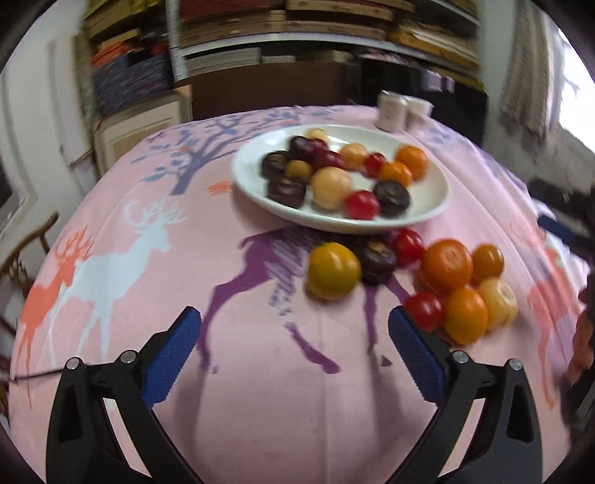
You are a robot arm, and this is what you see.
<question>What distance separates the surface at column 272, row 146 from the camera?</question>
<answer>303 mm.</answer>
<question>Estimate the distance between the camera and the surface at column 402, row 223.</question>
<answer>161 mm.</answer>
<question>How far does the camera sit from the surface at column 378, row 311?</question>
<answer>151 mm.</answer>
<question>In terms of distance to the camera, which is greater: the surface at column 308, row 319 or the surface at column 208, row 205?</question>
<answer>The surface at column 208, row 205.</answer>
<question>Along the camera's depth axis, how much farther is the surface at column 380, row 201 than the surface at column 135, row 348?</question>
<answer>76 mm.</answer>
